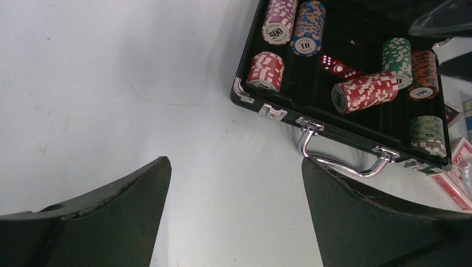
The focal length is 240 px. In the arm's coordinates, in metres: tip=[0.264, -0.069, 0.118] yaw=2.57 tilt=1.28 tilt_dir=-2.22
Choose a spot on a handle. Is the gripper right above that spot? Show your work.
Handle: pixel (387, 155)
Where the gripper would land: (208, 190)
Gap right in the image ≈ 0.209 m
Gap up in the image ≈ 0.043 m
Image right, in the arm's axes = (cos(yaw), sin(yaw)) = (cos(2.57), sin(2.57)) = (-0.841, 0.541)
Image up, in the arm's axes = (-sin(yaw), cos(yaw)) = (-0.541, -0.841)
Move = gap right × image right + gap up × image up = 0.209 × (-0.841, 0.541) + 0.043 × (-0.541, -0.841) = (-0.199, 0.077) m
Target = tip + move = (0.264, -0.069) + (-0.199, 0.077) = (0.065, 0.008) m
Distance to move = √((-0.199)² + 0.077²) = 0.213 m
Lined up (within 0.02 m)? 0.213 ≥ 0.02, so no
